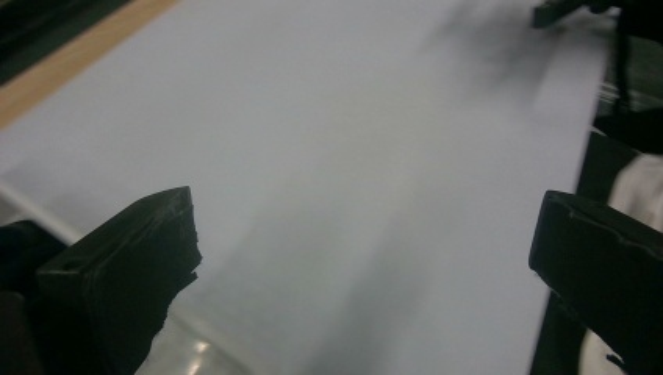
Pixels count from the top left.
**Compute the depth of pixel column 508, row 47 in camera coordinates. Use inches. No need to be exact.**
15

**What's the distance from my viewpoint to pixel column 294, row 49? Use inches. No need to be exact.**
15

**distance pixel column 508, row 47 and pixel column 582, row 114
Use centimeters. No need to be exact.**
11

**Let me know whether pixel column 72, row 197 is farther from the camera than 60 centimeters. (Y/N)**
N.

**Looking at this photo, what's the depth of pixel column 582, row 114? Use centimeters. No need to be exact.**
32

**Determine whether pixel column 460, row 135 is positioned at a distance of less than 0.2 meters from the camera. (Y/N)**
N.

